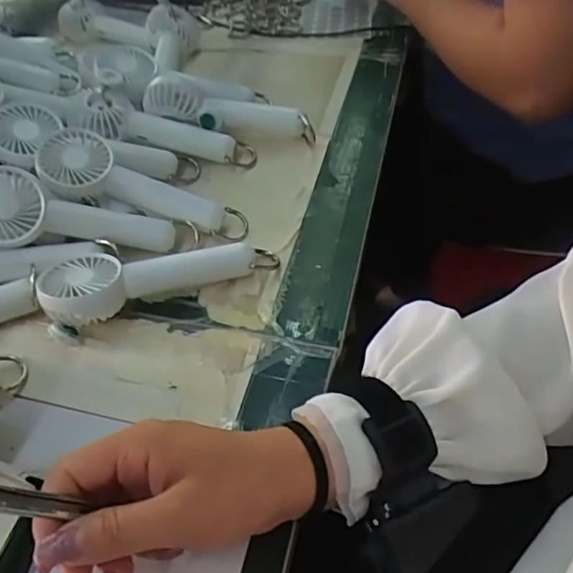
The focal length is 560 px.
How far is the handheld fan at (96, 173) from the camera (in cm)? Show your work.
Opposite edges: (49, 135), (218, 232)
Physical size ≈ 15.3 cm
Size in the image = √((218 − 49)² + (232 − 135)²) = 195 px
Depth = focal length × physical size / size in the image = 560 × 15.3 / 195 = 43.9 cm
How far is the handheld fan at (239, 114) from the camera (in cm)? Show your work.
Opposite edges: (144, 91), (315, 138)
Physical size ≈ 16.1 cm
Size in the image = √((315 − 144)² + (138 − 91)²) = 177 px
Depth = focal length × physical size / size in the image = 560 × 16.1 / 177 = 50.9 cm
